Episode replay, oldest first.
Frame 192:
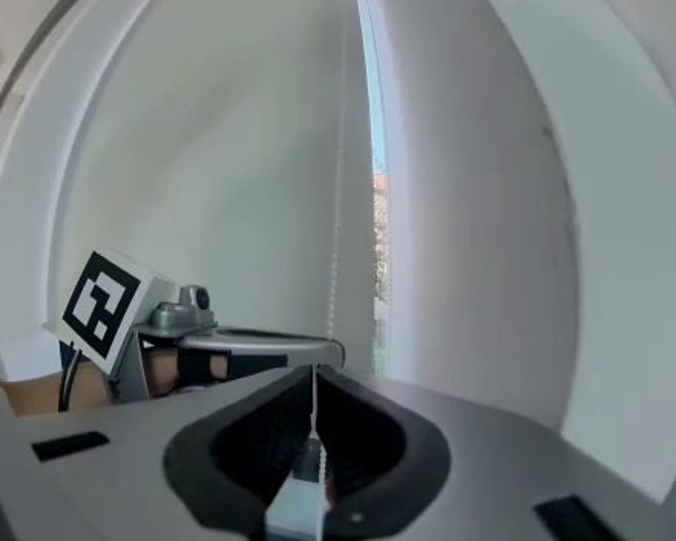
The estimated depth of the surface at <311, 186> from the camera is 25.1 cm.
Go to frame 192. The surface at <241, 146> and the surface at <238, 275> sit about 16.9 cm from each other.
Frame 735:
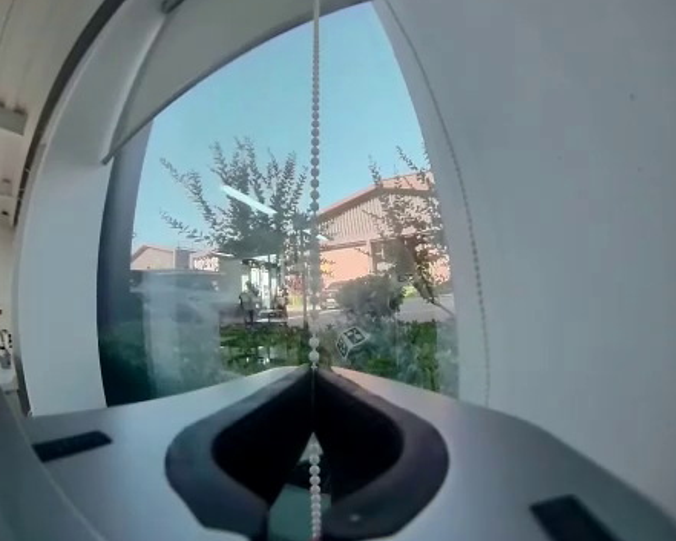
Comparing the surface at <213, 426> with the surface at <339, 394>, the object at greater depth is the surface at <339, 394>.
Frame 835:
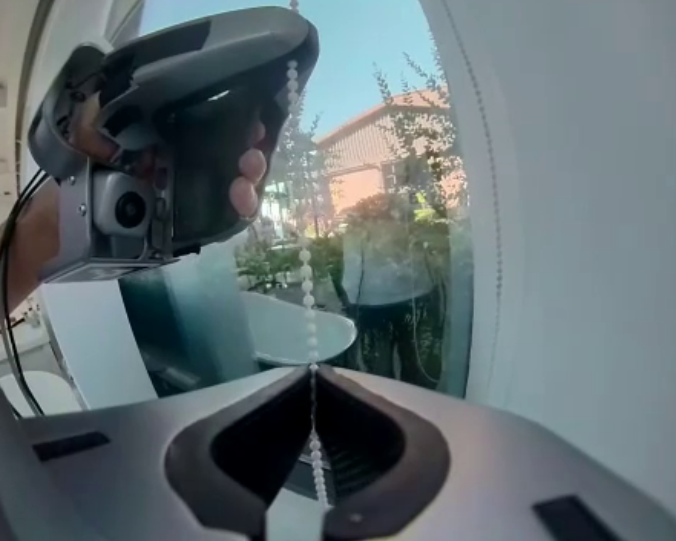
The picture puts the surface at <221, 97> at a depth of 10.2 cm.
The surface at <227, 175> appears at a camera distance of 11.5 cm.
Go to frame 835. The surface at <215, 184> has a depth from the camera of 11.6 cm.
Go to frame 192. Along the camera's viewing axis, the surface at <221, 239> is 26.2 cm out.
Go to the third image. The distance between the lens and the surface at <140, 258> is 11.3 cm.
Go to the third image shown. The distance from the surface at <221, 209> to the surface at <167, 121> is 6.3 cm.
